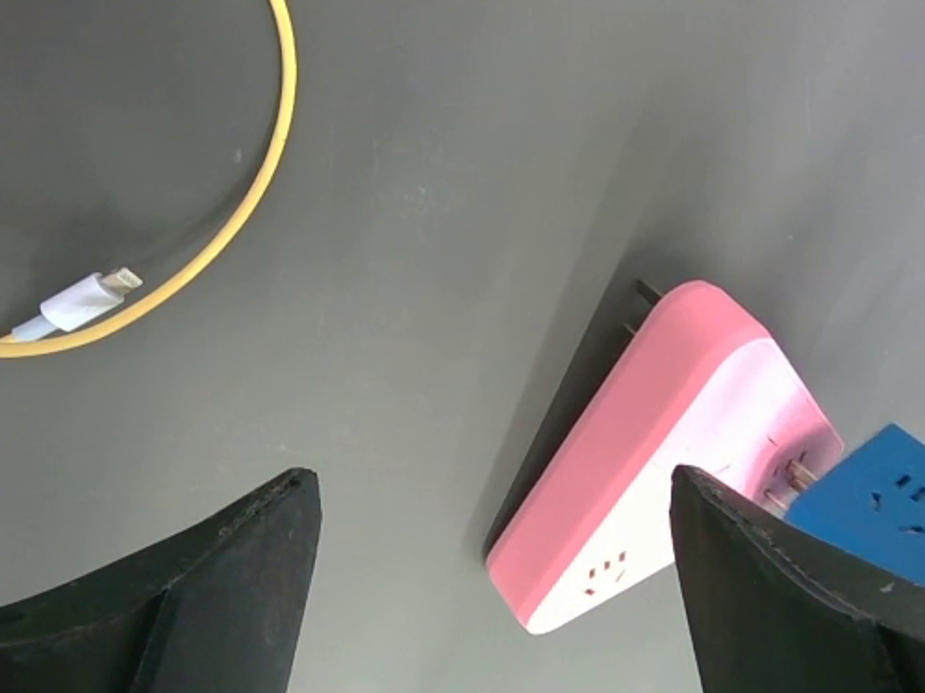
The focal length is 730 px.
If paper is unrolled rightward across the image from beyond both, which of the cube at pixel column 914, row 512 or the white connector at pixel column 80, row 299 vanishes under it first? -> the white connector
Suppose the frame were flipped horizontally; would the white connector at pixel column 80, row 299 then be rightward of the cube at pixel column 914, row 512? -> yes
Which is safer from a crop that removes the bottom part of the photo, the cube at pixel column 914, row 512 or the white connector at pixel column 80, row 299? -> the white connector
